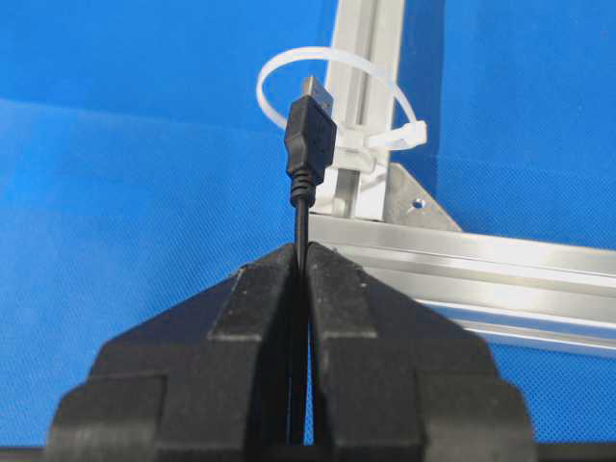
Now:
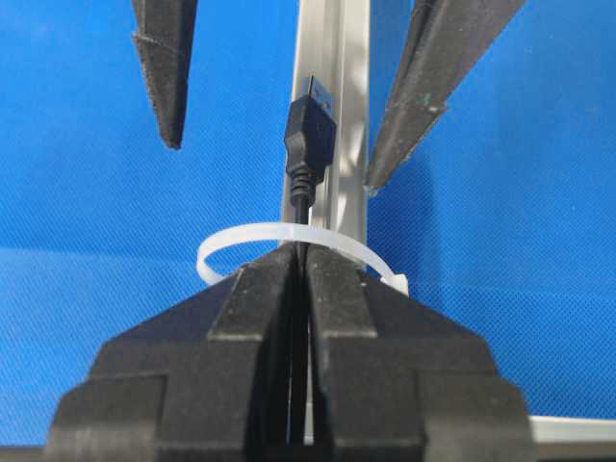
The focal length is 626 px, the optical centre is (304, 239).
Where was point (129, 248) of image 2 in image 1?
[196, 117]
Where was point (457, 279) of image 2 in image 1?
[472, 156]
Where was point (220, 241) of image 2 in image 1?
[279, 60]
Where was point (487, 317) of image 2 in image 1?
[496, 186]
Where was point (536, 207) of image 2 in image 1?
[547, 105]
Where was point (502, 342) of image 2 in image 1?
[507, 205]
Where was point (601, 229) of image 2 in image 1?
[603, 125]
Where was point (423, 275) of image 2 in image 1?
[443, 151]
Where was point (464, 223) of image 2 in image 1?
[482, 114]
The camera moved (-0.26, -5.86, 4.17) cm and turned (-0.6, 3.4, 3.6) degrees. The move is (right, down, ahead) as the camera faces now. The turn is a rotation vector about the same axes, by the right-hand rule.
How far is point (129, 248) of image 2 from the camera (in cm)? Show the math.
Same point in image 1: (196, 117)
Lens distortion: small
Corrected for the turn = (196, 117) rotated by (0.6, -3.4, -3.6) degrees = (149, 117)
Parallax in y = 117 - 248 = -131 px
Pixels from centre = 117 - 239 = -122 px
Depth = (focal length * move down - pixels from centre * move ahead) / parallax = (626 * (-5.86) - (-122) * 4.17) / (-131) = (-3668.36 - (-508.74)) / (-131) = -3159.62 / (-131) = 24.1 cm
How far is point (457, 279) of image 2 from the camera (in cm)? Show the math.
Same point in image 1: (472, 156)
Lens distortion: small
Corrected for the turn = (472, 156) rotated by (0.6, -3.4, -3.6) degrees = (427, 141)
Parallax in y = 141 - 279 = -138 px
Pixels from centre = 141 - 239 = -98 px
Depth = (focal length * move down - pixels from centre * move ahead) / parallax = (626 * (-5.86) - (-98) * 4.17) / (-138) = (-3668.36 - (-408.66)) / (-138) = -3259.7 / (-138) = 23.6 cm
